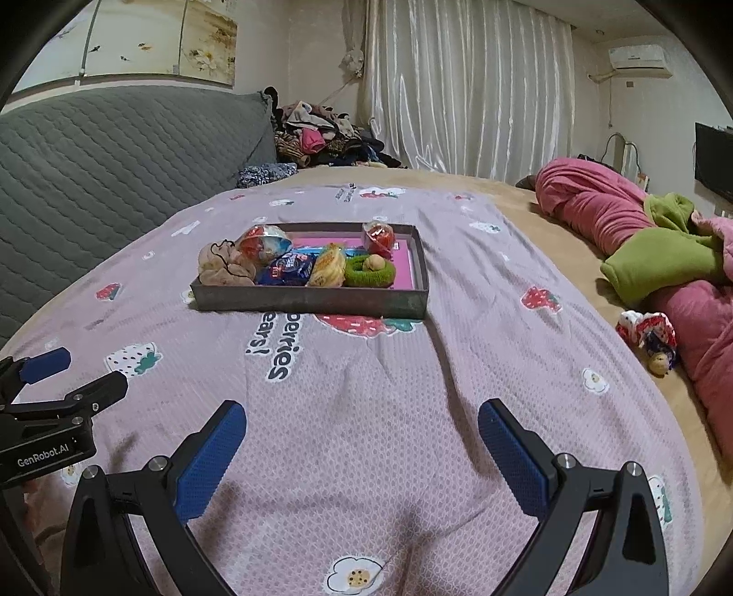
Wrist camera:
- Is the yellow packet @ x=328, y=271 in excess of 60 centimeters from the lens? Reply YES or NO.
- NO
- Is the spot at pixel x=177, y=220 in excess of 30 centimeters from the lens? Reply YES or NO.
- YES
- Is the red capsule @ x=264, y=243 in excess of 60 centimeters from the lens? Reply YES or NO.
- NO
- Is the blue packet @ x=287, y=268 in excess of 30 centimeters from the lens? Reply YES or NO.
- YES
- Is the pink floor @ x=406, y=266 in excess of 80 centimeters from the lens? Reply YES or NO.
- NO
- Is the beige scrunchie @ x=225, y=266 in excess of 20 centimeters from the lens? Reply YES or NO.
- YES
